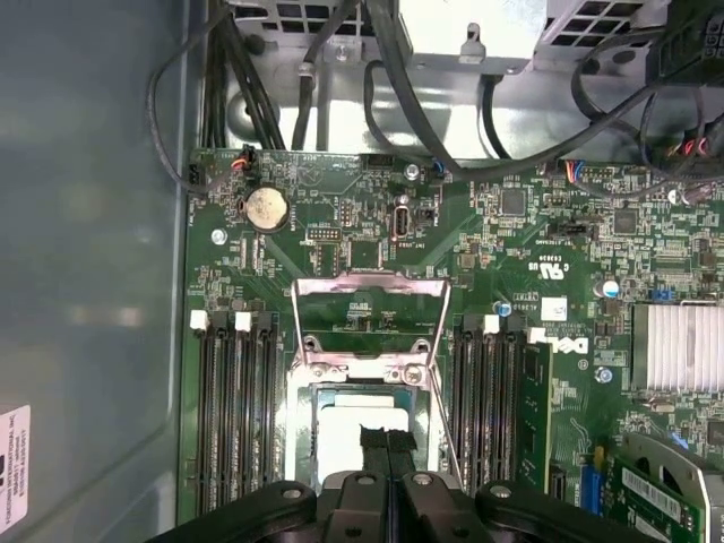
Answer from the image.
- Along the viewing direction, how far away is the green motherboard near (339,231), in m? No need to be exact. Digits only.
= 0.22
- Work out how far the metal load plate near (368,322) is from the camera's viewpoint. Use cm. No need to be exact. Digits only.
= 22
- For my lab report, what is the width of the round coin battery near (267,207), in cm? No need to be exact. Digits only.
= 2
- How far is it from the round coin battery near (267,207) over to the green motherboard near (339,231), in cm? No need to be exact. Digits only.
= 4
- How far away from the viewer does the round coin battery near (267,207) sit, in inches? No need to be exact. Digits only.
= 9
